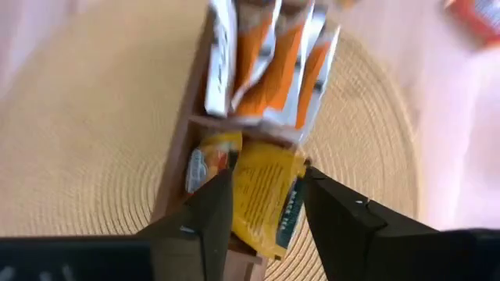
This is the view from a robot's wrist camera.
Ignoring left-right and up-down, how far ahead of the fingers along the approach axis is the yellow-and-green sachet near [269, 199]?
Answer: Approximately 3.3 centimetres
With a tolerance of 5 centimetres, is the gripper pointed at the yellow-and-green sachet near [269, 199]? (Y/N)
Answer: Y
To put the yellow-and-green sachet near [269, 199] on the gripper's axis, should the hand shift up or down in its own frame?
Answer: Down
